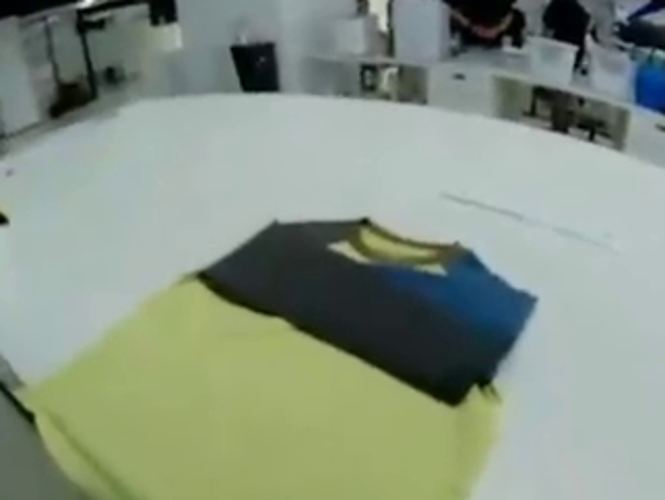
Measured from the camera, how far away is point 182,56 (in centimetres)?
319.3

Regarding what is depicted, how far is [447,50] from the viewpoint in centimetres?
251.2

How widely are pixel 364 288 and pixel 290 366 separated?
125 millimetres

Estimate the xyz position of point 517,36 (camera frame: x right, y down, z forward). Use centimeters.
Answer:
(278.5, -333.6, 565.9)

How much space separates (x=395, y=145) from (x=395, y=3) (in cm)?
196.2

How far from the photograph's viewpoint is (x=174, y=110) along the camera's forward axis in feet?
4.755

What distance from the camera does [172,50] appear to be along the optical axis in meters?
3.216

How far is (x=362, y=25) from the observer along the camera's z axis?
8.400 ft

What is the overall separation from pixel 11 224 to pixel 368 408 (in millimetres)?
799

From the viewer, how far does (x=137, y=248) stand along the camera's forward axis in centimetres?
55.3

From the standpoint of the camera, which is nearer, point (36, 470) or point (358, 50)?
point (36, 470)

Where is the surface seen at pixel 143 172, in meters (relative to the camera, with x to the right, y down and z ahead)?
(-0.388, -0.174, 0.850)

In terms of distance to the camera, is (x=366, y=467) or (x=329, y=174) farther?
(x=329, y=174)

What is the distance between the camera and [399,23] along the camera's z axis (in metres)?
2.391

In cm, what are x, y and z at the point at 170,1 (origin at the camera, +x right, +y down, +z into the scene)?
(-124.1, -210.0, 299.3)

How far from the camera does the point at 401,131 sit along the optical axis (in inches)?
38.74

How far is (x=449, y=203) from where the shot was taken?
2.074 ft

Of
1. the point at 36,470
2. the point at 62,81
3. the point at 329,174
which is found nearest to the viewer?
the point at 36,470

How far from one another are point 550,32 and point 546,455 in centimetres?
395.3

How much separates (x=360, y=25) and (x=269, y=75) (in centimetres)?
69.3

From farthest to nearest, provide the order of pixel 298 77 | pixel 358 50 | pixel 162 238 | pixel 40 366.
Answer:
1. pixel 298 77
2. pixel 358 50
3. pixel 162 238
4. pixel 40 366

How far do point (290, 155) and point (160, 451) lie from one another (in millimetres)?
655

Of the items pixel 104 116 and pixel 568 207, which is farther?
pixel 104 116
